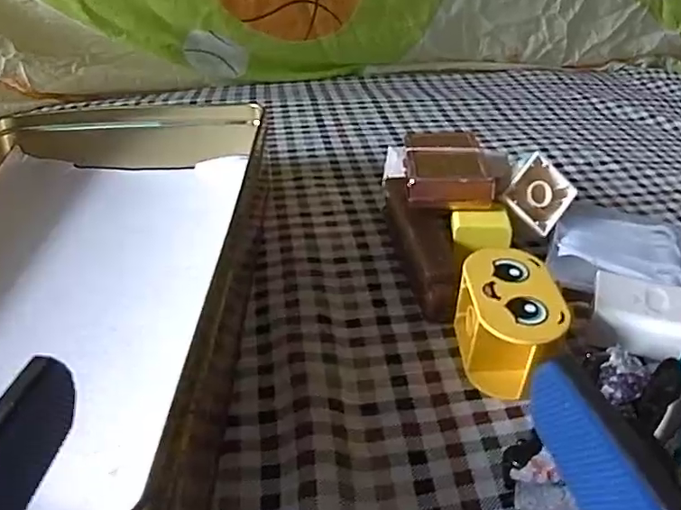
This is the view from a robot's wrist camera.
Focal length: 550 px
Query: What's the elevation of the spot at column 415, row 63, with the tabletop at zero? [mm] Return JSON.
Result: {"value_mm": 18}
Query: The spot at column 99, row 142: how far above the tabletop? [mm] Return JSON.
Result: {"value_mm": 28}
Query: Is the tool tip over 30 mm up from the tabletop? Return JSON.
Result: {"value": true}
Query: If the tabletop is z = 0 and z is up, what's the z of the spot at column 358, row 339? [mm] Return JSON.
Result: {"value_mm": 0}
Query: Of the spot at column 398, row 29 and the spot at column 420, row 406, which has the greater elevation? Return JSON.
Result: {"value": "spot at column 398, row 29"}
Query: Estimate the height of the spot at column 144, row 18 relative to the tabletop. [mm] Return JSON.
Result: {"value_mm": 85}
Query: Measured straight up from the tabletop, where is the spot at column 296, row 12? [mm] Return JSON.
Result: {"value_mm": 78}
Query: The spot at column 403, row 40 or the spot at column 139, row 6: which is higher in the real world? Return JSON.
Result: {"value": "spot at column 139, row 6"}
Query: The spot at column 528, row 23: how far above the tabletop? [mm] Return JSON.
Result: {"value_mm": 62}
